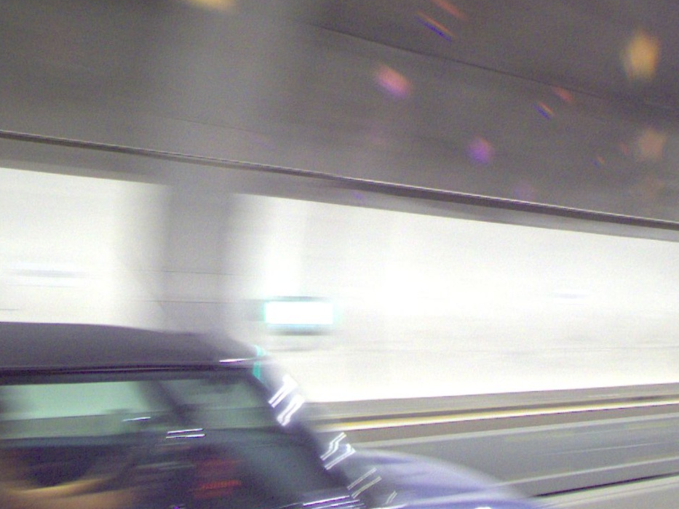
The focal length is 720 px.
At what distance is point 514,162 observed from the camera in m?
12.7

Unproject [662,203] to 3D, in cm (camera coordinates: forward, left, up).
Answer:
(1522, -662, 98)

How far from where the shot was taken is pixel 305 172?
34.9 ft

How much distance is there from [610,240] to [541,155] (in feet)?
9.87

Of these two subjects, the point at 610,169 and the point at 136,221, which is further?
the point at 610,169

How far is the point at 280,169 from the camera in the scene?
1038cm

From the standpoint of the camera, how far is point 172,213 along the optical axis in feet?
32.0

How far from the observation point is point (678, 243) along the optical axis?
16054 mm

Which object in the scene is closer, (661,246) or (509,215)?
(509,215)

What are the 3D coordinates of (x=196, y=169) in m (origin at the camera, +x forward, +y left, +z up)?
(9.80, 1.96, 1.11)

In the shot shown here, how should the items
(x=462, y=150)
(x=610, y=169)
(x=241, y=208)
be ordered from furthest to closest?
(x=610, y=169)
(x=462, y=150)
(x=241, y=208)

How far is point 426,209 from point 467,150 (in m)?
1.12

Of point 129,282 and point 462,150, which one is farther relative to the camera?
point 462,150

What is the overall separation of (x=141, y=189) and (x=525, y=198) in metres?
7.00

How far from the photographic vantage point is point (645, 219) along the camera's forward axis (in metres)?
14.9

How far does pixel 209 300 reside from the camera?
10132mm

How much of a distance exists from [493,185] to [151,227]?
6.09m

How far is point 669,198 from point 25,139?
40.9 feet

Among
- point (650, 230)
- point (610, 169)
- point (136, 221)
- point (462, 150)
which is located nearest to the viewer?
point (136, 221)

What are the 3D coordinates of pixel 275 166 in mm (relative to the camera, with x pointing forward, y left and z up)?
(10368, 933, 1204)

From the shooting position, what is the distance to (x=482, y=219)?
12.8 meters

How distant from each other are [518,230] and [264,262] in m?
5.17

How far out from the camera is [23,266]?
880 cm
